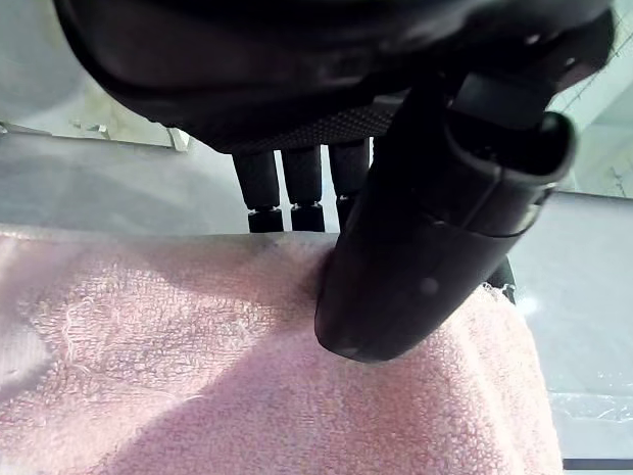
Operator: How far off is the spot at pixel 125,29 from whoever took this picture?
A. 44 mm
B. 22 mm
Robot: A. 44 mm
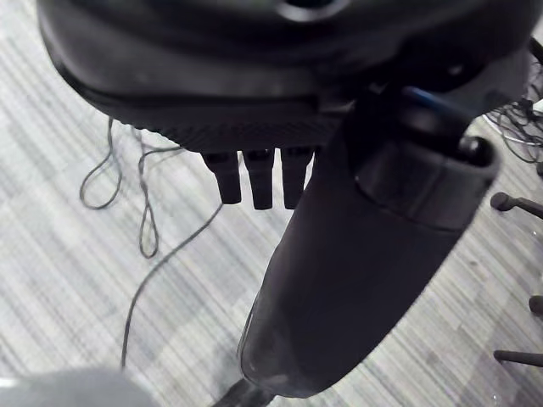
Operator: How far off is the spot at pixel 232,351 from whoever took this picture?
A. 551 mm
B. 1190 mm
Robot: A. 551 mm
